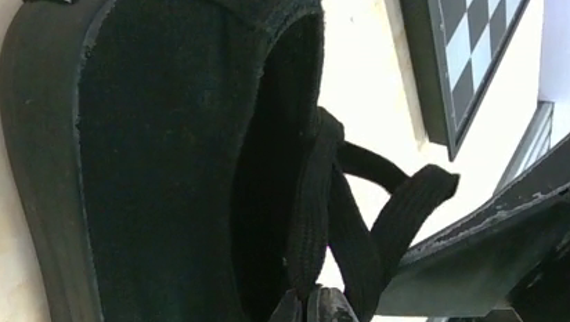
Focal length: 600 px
Could you estimate how far point (455, 264) is from the camera? (in inches)
6.2 inches
Could you estimate how far point (4, 317) is from the camera? (in inches)
6.6 inches
Could you estimate how far point (559, 54) is from the camera? (in inches)
28.4 inches
Could you estimate how far point (15, 214) is from the camera? (in inches)
6.6 inches
